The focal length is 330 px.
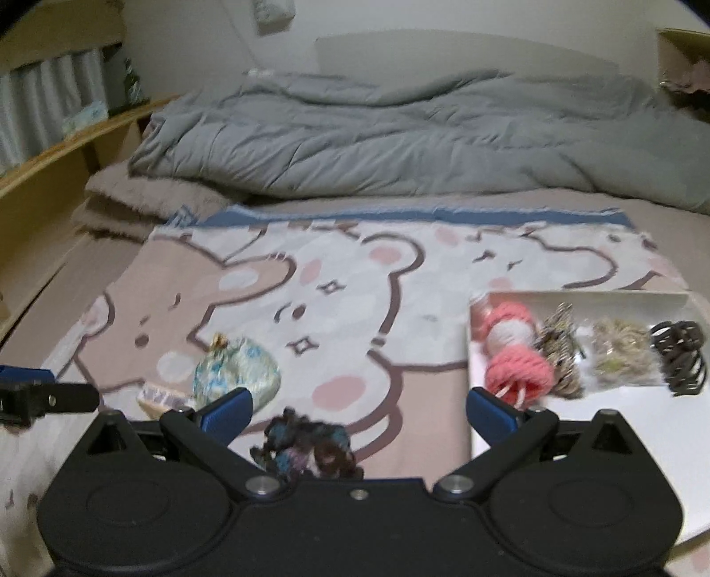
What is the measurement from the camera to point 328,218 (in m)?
0.57

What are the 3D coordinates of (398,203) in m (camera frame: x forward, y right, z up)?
(0.631, 0.072, 0.207)

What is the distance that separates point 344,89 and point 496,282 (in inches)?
32.61

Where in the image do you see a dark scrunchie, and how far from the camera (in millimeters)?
[306,448], 196 millimeters

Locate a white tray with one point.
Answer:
[660,432]

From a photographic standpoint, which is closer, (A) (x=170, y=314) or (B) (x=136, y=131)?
(A) (x=170, y=314)

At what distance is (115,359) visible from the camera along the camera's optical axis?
363mm

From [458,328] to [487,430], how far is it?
0.840 ft

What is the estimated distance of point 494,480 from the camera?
2.23 inches

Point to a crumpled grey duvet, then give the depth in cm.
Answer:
(400,137), 67.3 cm

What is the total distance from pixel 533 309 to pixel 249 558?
0.35 metres

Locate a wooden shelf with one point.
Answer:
(53, 159)

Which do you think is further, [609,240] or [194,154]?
[194,154]

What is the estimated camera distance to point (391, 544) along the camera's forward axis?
42mm

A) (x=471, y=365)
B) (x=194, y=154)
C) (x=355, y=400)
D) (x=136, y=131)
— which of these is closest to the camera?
(x=471, y=365)

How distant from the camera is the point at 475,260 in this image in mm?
443

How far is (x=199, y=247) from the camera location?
0.54 meters

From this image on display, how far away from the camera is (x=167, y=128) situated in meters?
0.57

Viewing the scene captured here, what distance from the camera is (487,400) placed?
110 mm

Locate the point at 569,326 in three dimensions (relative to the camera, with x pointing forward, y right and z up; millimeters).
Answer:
(280, 205, -18)

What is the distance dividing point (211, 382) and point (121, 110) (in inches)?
45.68
